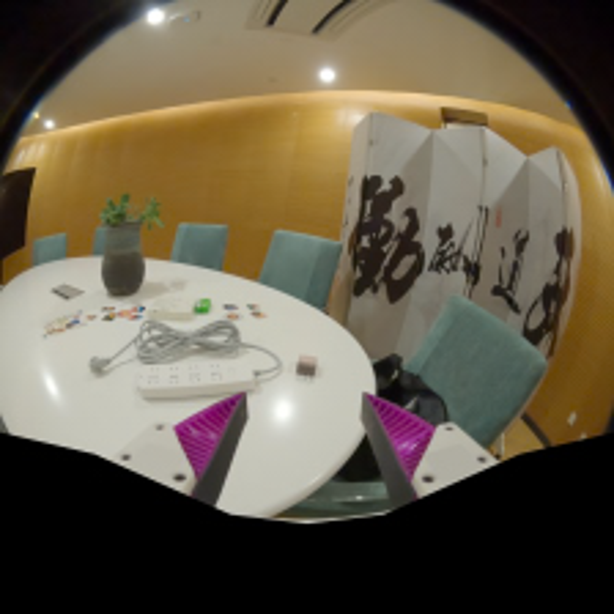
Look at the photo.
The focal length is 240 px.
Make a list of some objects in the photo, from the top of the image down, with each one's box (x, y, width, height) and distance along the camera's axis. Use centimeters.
1. white folding screen: [337, 115, 244, 244], 125.3 cm
2. teal chair: [170, 222, 58, 49], 161.8 cm
3. dark grey vase: [101, 222, 44, 74], 66.6 cm
4. teal chair: [260, 230, 83, 80], 134.2 cm
5. teal chair: [282, 296, 263, 225], 46.4 cm
6. green object: [195, 299, 16, 13], 71.4 cm
7. black bag: [337, 354, 113, 128], 70.2 cm
8. small brown box: [296, 356, 22, 20], 49.7 cm
9. white power strip: [137, 362, 118, 35], 38.6 cm

